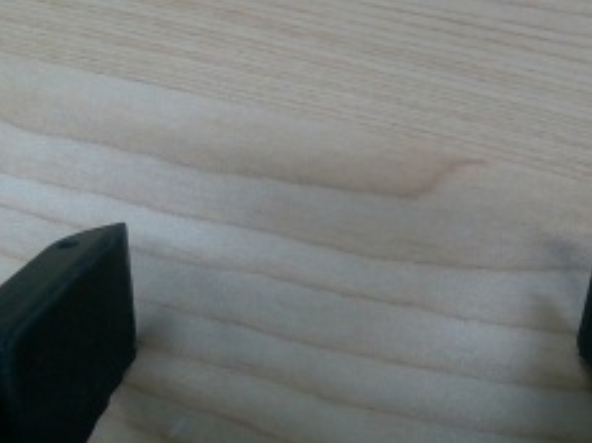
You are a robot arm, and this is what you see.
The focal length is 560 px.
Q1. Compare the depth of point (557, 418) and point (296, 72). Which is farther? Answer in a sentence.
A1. Point (296, 72) is the farther one.

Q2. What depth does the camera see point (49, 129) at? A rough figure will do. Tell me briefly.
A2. Roughly 13cm.

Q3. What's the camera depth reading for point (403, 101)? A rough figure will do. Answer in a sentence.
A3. Its depth is about 13cm.

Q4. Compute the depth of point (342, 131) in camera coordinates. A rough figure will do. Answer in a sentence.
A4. It's 12cm away.

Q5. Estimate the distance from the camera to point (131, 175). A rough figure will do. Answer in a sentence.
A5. Point (131, 175) sits about 12cm away.

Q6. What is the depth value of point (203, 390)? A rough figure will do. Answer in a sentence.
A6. Its depth is about 10cm.

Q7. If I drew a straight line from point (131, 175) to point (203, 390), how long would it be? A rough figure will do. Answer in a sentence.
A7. It's about 5cm.

